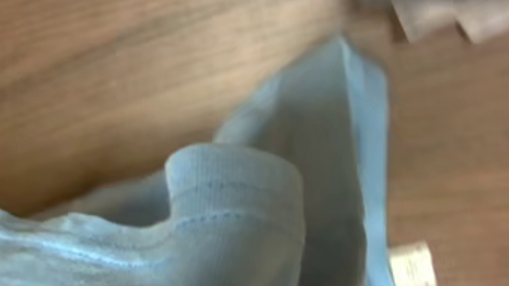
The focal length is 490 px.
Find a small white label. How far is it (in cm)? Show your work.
Location: (411, 261)
Edges: (391, 274), (433, 265)
Apparent span = √((433 - 391)² + (274 - 265)²) = 43 px
Actual span ≈ 2.4 cm
Distance = focal length × actual span / apparent span = 490 × 2.4 / 43 = 27.3 cm
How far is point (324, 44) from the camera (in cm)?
25.5
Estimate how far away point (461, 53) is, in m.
0.244
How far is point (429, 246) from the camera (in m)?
0.280
